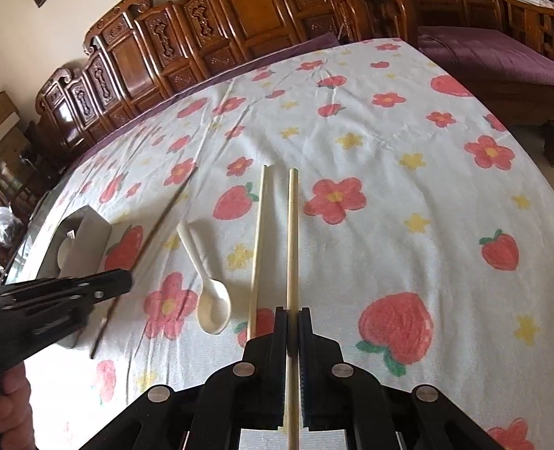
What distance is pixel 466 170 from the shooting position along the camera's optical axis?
20.1 cm

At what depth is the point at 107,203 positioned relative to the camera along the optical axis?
436 millimetres

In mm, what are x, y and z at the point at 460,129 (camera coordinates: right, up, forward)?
(197, 110, 235)

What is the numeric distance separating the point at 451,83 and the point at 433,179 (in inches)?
8.65

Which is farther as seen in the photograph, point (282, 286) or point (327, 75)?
point (327, 75)

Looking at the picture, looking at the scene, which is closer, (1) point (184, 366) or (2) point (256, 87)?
(1) point (184, 366)

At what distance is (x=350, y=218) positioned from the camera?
0.709 feet

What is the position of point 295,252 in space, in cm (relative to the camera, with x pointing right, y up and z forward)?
(1.1, -1.6, 15.4)

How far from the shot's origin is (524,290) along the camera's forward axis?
0.124 meters

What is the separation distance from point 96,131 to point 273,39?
3.935 ft

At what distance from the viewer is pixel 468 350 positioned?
0.122 meters

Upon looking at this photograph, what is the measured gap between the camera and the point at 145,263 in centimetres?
28.1

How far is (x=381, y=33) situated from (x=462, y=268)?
726 mm

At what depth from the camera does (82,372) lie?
0.725 ft

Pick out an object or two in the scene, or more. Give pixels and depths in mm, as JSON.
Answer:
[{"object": "pale chopstick", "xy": [292, 252], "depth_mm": 154}]

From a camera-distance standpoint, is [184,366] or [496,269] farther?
[184,366]

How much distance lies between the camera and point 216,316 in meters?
0.204

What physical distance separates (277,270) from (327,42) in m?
1.019
